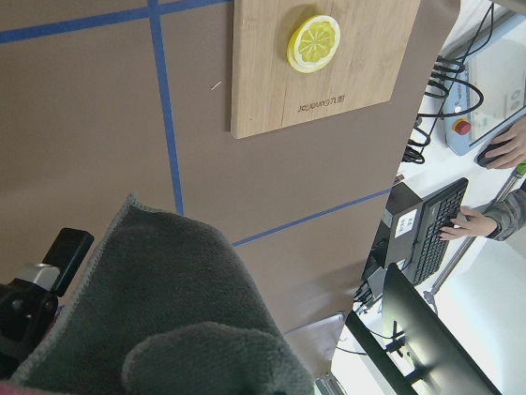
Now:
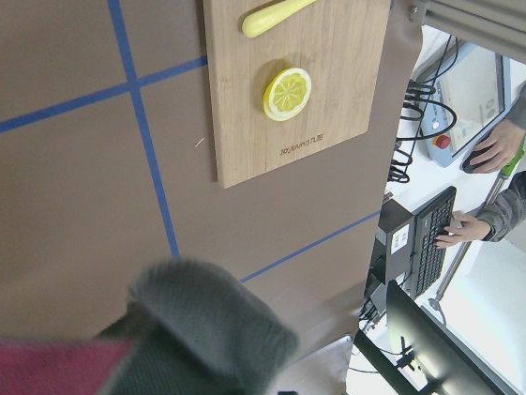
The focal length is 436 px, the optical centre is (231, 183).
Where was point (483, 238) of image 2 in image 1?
[488, 235]
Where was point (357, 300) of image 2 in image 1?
[354, 280]
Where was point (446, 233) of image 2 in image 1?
[452, 225]
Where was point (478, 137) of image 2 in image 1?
[498, 129]
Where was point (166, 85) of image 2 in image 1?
[188, 17]
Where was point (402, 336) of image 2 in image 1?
[395, 321]
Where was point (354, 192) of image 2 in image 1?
[367, 165]
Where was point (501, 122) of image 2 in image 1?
[523, 117]
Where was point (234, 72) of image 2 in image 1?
[261, 12]
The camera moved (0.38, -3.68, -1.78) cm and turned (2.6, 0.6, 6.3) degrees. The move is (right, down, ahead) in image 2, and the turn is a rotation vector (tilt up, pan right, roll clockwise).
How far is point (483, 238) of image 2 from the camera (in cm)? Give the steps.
Match in image 1: (488, 235)
Lens distortion: small
With the camera's turn undone = (488, 235) rotated by (-2.6, -0.6, -6.3) degrees = (488, 226)
Parallax in y = 226 - 238 = -12 px
Pixels from centre = 226 - 183 = 43 px
Depth = (focal length * move down - pixels from centre * move ahead) / parallax = (436 * (-3.68) - 43 * (-1.78)) / (-12) = (-1604.48 - (-76.54)) / (-12) = -1527.94 / (-12) = 127.3 cm
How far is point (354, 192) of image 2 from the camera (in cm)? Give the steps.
Match in image 1: (367, 165)
Lens distortion: small
With the camera's turn undone = (367, 165) rotated by (-2.6, -0.6, -6.3) degrees = (360, 170)
Parallax in y = 170 - 192 = -22 px
Pixels from centre = 170 - 183 = -13 px
Depth = (focal length * move down - pixels from centre * move ahead) / parallax = (436 * (-3.68) - (-13) * (-1.78)) / (-22) = (-1604.48 - 23.14) / (-22) = -1627.62 / (-22) = 74.0 cm
